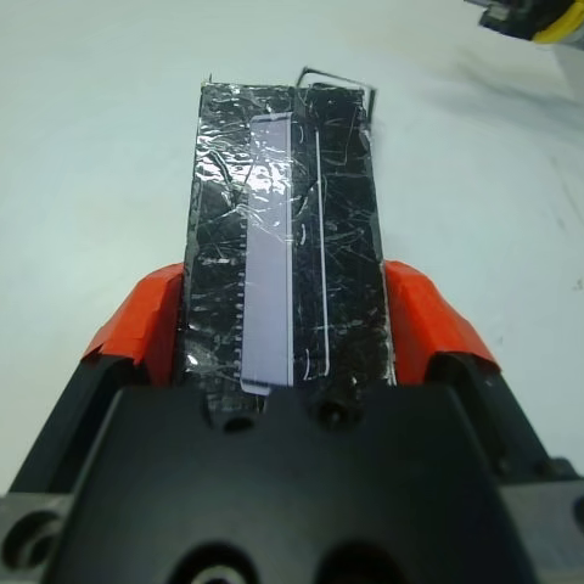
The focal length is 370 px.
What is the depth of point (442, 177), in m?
0.242
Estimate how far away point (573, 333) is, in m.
0.187
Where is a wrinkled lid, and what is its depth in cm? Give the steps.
Location: (285, 232)
Edge pixels: (186, 250), (379, 235)
Apparent size = sqrt((379 - 186)^2 + (250 - 235)^2) = 194 px
Actual size ≈ 6.1 cm
Depth = focal length * actual size / apparent size = 370 * 6.1 / 194 = 11.6 cm
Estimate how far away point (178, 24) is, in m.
0.288
